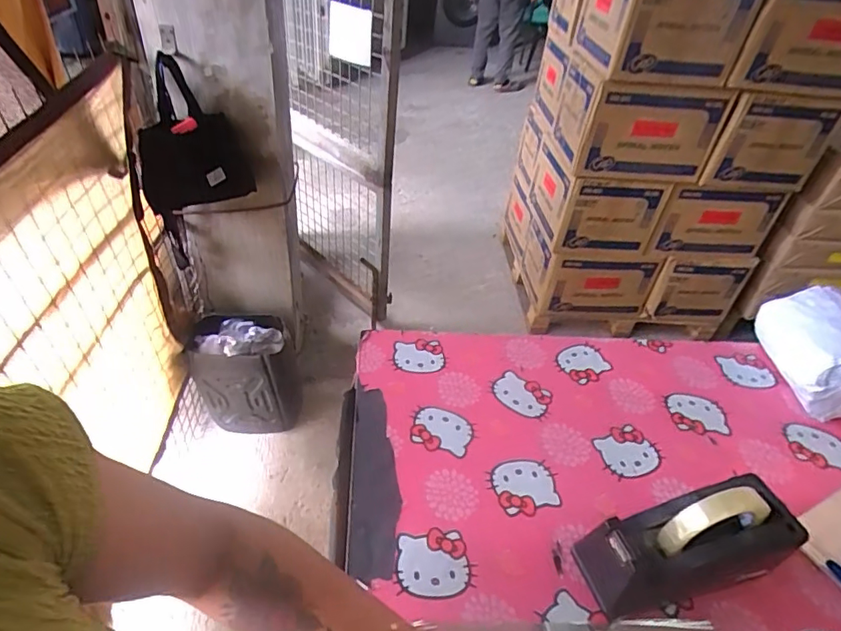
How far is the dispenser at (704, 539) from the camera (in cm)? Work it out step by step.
Opposite edges: (584, 580), (791, 512)
Actual size ≈ 21.9 cm
Size in the image = sqrt((791 - 584)^2 + (580 - 512)^2) = 218 px
Focal length ≈ 510 px
Distance from the camera = focal length * actual size / size in the image = 510 * 21.9 / 218 = 51.2 cm
